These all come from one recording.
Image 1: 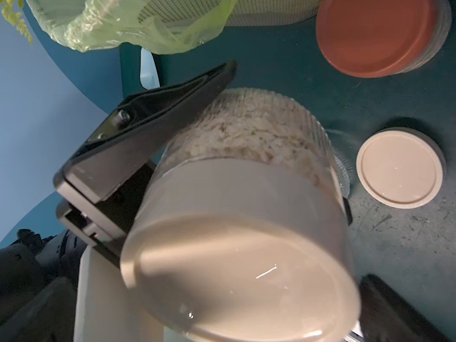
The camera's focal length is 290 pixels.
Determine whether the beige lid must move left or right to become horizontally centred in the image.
Left
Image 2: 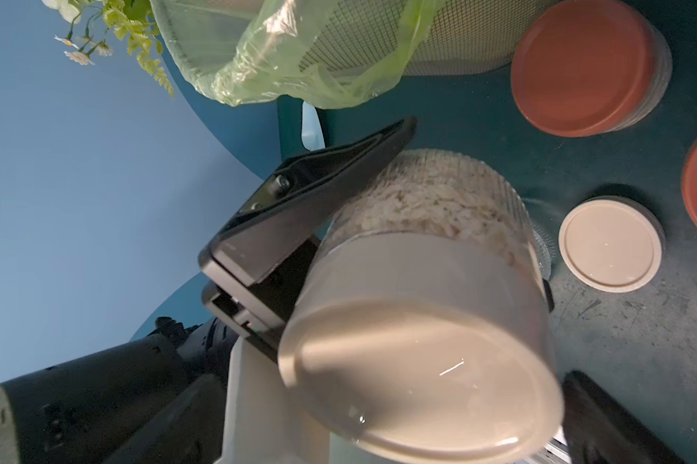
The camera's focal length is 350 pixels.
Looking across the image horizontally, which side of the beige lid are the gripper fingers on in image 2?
Left
